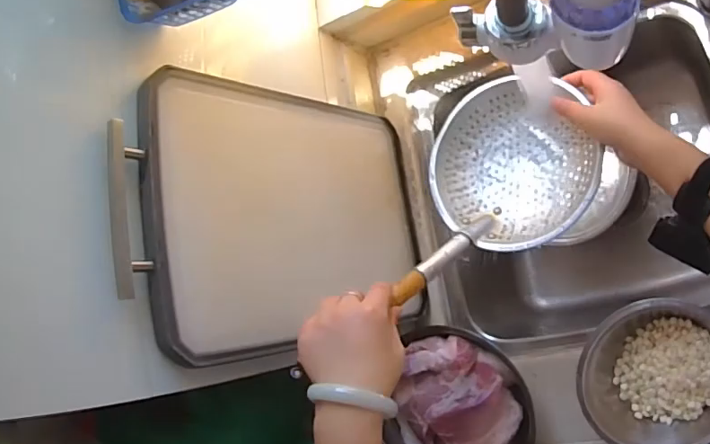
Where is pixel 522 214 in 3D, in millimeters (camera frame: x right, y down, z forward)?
(170, -6, 546)

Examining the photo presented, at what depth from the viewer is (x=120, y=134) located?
1.407 feet

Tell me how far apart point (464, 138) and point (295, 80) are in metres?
0.238

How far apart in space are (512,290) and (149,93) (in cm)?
55.9

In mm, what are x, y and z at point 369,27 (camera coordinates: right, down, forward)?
(15, -255, 697)

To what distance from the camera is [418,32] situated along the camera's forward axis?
2.279 feet

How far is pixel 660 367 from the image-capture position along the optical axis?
0.497 m

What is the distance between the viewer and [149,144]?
0.449m

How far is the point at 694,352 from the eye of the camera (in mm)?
471

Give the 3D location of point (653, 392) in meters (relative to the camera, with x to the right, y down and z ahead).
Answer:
(0.306, 0.194, 0.508)

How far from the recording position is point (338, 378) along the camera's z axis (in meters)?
0.405

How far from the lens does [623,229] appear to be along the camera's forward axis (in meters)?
0.797

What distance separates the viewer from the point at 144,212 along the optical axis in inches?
17.94

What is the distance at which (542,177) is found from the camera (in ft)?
1.780

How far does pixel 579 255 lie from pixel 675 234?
39.8 centimetres
